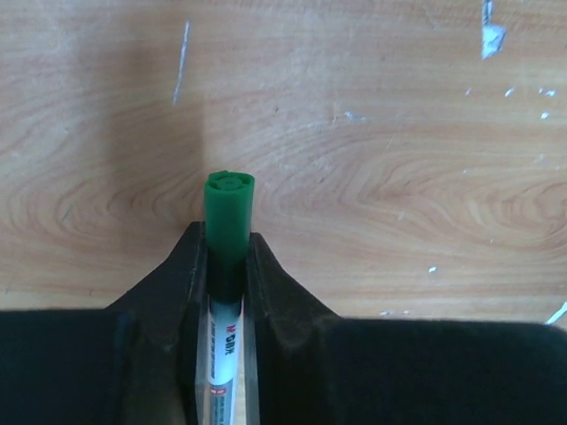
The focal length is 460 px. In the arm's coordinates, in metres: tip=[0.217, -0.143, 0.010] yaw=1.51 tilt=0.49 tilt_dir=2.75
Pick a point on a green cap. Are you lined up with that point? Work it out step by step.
Green cap: pixel (229, 200)
Where the gripper would land: (226, 233)
Gap right in the image: about -0.004 m
Gap up in the image: about 0.026 m
Image right, in the arm's axes = (cos(yaw), sin(yaw)) = (cos(1.51), sin(1.51)) = (0.061, 0.998)
Image up, in the arm's axes = (-sin(yaw), cos(yaw)) = (-0.998, 0.061)
Move = gap right * image right + gap up * image up = -0.004 * (0.061, 0.998) + 0.026 * (-0.998, 0.061) = (-0.026, -0.002) m
Target = tip + move = (0.217, -0.143) + (-0.026, -0.002) = (0.191, -0.145) m
Distance to move = sqrt((-0.026)^2 + (-0.002)^2) = 0.026 m
Lined up (within 0.02 m)? 0.026 >= 0.02, so no
